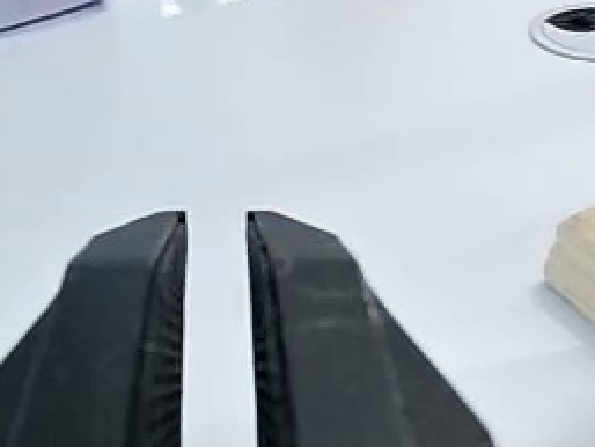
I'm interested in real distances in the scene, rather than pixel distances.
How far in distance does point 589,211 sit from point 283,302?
17.5 cm

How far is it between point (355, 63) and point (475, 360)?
0.190m

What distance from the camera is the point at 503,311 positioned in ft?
0.751

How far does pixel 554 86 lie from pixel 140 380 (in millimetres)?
300

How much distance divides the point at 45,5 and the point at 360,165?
278 millimetres

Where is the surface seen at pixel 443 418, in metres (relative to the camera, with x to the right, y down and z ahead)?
(0.012, 0.017, 0.064)

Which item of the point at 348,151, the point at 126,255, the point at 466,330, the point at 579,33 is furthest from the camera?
the point at 579,33

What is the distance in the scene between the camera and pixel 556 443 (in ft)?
0.636

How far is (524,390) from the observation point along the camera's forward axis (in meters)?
0.207

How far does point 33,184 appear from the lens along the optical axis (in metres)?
0.301

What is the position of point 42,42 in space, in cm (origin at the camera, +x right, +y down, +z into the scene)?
(-16.1, -11.5, 42.2)

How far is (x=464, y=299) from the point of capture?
233mm

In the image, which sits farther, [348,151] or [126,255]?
[348,151]

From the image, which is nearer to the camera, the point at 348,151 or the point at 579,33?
the point at 348,151

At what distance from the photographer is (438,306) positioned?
23.1cm

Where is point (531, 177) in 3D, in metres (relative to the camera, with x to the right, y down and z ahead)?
(0.087, -0.018, 0.278)

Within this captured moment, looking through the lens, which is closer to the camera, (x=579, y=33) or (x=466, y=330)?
(x=466, y=330)

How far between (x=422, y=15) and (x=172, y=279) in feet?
1.143

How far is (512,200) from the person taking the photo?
269mm

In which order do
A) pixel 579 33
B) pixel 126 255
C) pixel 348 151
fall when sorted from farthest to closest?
pixel 579 33, pixel 348 151, pixel 126 255

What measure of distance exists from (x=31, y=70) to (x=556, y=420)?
12.84 inches

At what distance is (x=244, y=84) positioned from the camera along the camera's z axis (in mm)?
354

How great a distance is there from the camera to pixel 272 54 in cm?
37.7
